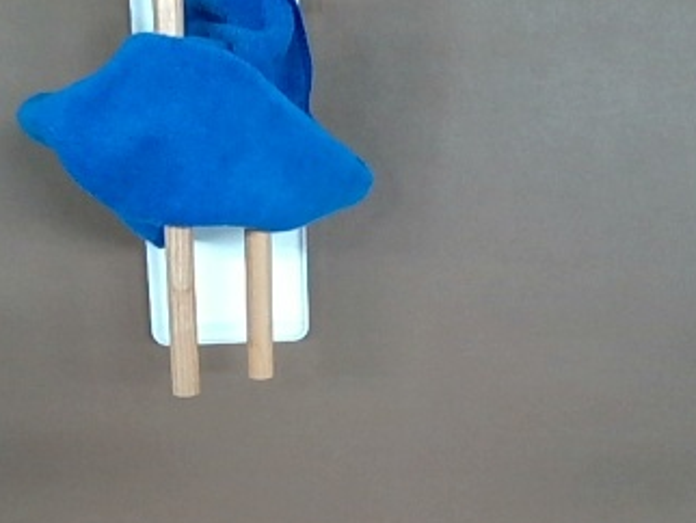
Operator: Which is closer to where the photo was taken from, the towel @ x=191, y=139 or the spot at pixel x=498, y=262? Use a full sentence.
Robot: In this photo, of the towel @ x=191, y=139 and the spot at pixel x=498, y=262, the one closer to the camera is the towel @ x=191, y=139.
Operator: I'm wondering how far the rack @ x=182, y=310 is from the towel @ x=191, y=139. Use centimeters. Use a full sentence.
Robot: A string stretched from the towel @ x=191, y=139 to the rack @ x=182, y=310 would measure 8.9 centimeters.
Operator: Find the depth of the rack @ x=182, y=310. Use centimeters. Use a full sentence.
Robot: The rack @ x=182, y=310 appears at a camera distance of 43.3 centimeters.
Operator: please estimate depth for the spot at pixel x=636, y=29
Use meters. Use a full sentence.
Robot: The spot at pixel x=636, y=29 lies at roughly 0.574 meters from the camera.
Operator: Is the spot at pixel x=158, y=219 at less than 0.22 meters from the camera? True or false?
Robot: false
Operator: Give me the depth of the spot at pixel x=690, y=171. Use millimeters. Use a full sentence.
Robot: The range from the camera to the spot at pixel x=690, y=171 is 588 millimeters.
